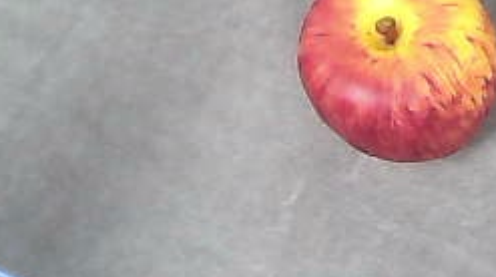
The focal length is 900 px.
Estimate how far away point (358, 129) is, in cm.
31.1
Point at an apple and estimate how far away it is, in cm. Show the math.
Position in the image: (400, 43)
Edges: (309, 9), (489, 107)
Size in pixels = √((489 - 309)² + (107 - 9)²) = 205 px
Actual size ≈ 7.1 cm
Depth = focal length · actual size / size in pixels = 900 · 7.1 / 205 = 31.2 cm
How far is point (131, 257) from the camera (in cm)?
38.1
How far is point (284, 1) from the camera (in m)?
0.40
